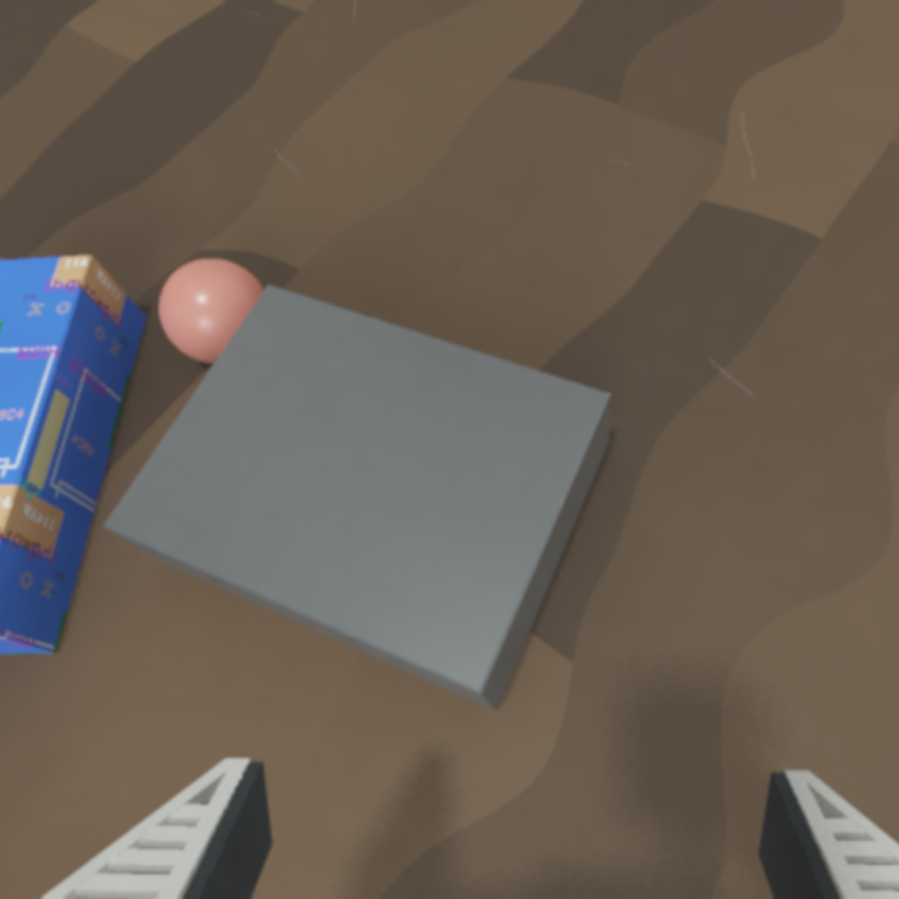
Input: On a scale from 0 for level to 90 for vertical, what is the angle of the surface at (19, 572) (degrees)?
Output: roughly 90 deg
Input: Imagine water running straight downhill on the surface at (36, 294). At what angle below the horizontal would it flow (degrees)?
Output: roughly 0 deg
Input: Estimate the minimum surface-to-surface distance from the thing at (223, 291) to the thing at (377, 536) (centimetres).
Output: roughly 0.5 cm
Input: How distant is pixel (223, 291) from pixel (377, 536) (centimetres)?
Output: roughly 11.4 cm
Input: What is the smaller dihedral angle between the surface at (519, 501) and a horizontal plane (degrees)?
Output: roughly 0 deg
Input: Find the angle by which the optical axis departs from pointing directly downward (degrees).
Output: roughly 28 deg
